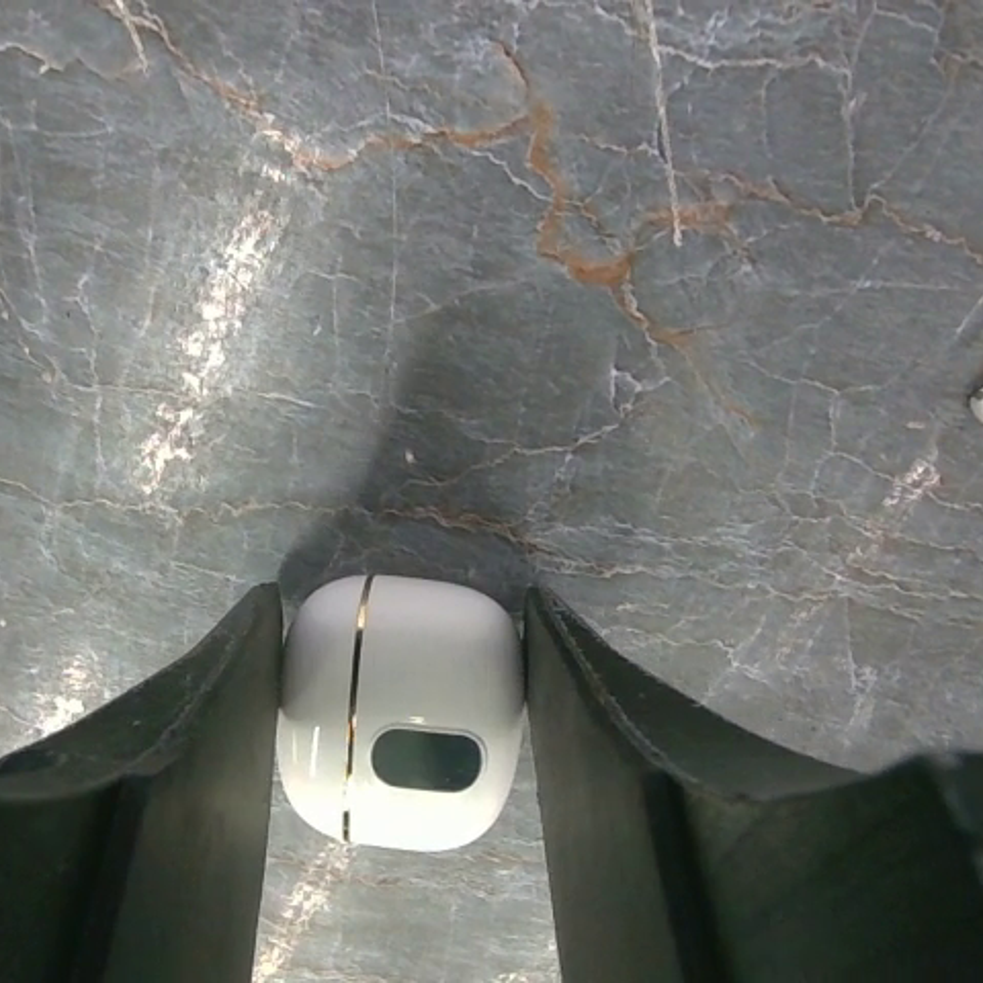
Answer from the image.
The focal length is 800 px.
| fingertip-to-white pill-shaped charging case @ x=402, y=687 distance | 1.8 cm |
